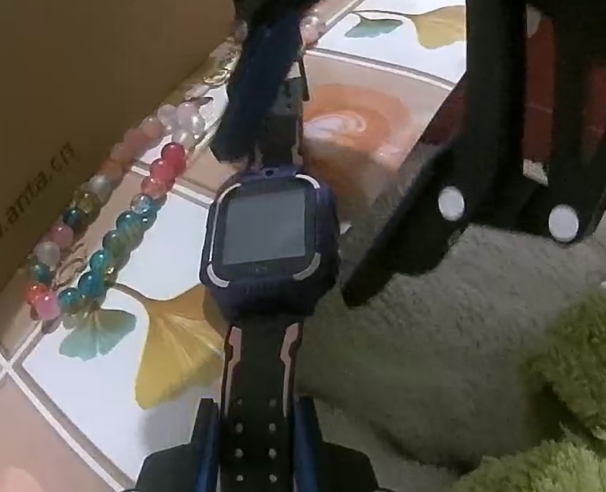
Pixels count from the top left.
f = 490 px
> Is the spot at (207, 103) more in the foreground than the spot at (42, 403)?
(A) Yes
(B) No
B
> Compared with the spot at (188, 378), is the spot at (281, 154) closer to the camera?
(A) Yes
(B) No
B
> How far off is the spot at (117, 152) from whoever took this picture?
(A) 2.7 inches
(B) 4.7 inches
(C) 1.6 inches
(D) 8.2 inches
D
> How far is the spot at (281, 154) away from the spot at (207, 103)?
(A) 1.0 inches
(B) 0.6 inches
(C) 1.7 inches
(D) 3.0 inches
D
